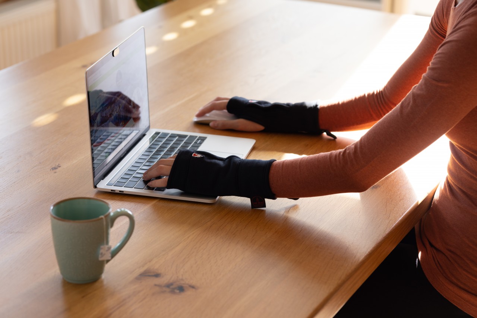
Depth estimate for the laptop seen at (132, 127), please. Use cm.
143.4 centimeters

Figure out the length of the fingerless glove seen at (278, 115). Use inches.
8.2 inches

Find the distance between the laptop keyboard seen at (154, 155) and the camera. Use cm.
140.9 centimeters

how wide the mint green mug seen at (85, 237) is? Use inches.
4.5 inches

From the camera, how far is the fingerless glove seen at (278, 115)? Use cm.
150.5 centimeters

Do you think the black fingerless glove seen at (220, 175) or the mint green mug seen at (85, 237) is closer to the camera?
the mint green mug

